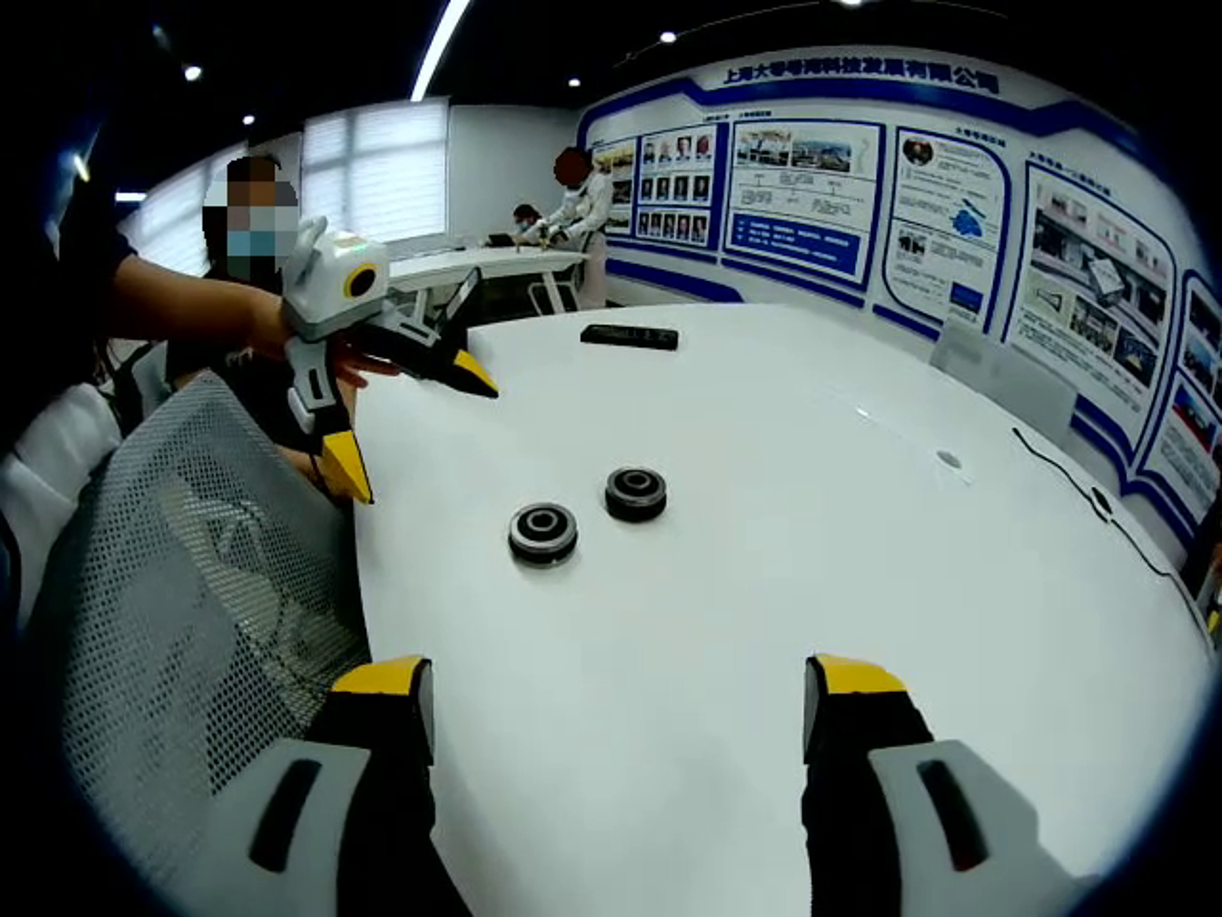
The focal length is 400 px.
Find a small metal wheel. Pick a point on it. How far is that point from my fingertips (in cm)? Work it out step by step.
Where the fingertips would meet: pixel (630, 658), depth ≈ 12.5 cm
Small metal wheel: pixel (634, 488), depth ≈ 27.7 cm
Ahead = object depth − fingertip depth = 27.7 − 12.5 = 15.2 cm
Right of the fingertips ≈ 0.7 cm
Down from the fingertips ≈ -5.2 cm
Straight-line distance = √(ahead² + right² + down²) = √(15.2² + 0.7² + (-5.2)²) = 16.1 cm
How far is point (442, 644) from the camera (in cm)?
18.8
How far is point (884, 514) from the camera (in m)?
0.298
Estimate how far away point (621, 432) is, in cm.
38.1
